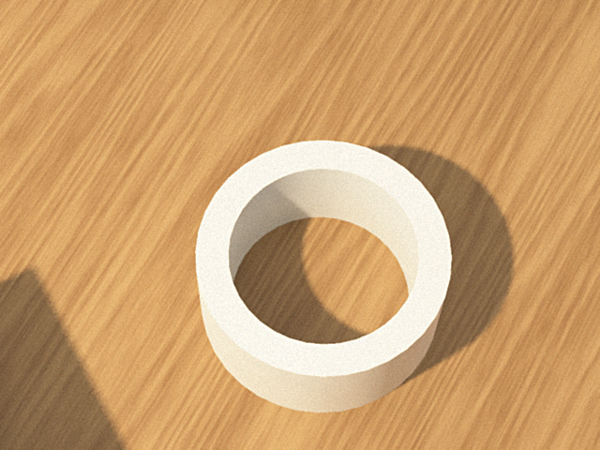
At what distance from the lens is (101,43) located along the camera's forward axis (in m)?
0.680

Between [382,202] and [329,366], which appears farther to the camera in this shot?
[382,202]

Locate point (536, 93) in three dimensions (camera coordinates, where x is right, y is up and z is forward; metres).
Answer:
(0.108, 0.060, 0.673)

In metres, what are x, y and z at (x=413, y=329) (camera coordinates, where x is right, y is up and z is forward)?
(0.044, -0.041, 0.575)

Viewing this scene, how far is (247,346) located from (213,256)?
0.040 meters

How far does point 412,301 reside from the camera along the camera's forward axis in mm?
579

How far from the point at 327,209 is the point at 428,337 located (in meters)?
0.078

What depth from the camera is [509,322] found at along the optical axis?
2.059 feet

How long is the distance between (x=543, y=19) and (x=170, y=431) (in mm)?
260

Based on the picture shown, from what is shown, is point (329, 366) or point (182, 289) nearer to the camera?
point (329, 366)

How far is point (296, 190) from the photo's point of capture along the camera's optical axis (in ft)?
2.028

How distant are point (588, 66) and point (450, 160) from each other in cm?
8.2

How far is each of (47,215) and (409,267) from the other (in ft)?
0.524

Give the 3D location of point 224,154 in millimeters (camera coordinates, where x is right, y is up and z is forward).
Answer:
(-34, 32, 658)

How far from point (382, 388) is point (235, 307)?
2.82 inches

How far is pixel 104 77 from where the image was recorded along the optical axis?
673 mm

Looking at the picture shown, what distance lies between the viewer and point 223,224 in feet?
1.941

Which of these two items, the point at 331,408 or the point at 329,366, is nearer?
the point at 329,366

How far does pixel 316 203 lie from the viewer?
633mm

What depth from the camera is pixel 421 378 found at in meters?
0.617

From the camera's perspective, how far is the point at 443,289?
0.582 metres
